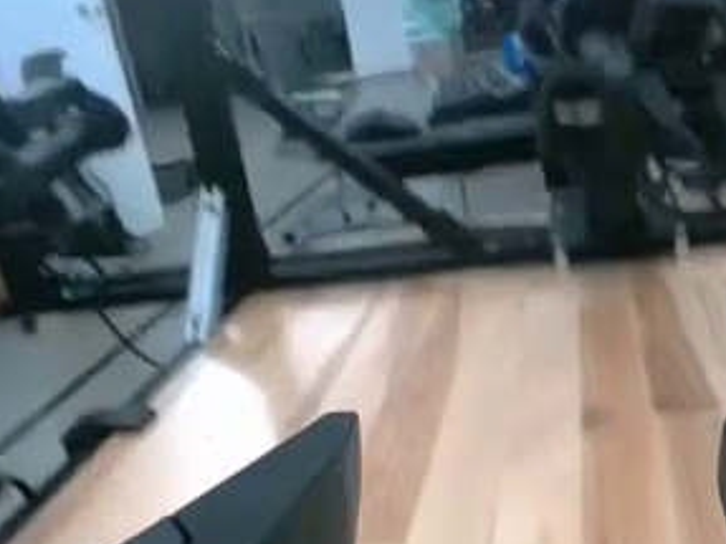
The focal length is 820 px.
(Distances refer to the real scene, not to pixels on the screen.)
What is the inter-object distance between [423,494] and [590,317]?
0.234 meters

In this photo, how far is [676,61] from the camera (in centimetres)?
54.6

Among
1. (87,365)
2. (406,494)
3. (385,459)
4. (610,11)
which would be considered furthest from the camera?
(87,365)

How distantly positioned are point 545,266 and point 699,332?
190 mm

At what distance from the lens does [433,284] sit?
0.715 metres

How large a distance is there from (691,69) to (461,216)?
291 millimetres

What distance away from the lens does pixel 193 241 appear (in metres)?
0.779

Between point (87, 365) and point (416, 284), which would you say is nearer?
point (87, 365)

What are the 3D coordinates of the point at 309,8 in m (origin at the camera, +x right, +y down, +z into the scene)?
(-0.223, -1.174, 3.796)

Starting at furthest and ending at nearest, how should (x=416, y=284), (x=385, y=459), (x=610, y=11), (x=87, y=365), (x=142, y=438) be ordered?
(x=416, y=284) > (x=87, y=365) > (x=610, y=11) > (x=142, y=438) > (x=385, y=459)

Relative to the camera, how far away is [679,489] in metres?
0.384

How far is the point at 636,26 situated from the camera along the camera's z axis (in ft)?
1.809

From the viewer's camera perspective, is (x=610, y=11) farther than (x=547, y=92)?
Yes

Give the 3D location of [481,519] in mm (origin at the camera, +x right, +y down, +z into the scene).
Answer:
(58, 120, 390)

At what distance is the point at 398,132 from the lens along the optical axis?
1.083 metres

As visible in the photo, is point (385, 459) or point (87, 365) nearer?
point (385, 459)

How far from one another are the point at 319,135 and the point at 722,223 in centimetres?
37.5

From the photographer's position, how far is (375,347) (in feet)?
2.002

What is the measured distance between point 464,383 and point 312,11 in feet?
11.493

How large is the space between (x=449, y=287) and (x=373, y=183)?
13.7 centimetres

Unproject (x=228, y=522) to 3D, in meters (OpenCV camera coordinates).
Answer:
(-0.012, 0.022, 0.075)

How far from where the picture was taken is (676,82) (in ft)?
1.784

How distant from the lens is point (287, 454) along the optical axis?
0.305 feet
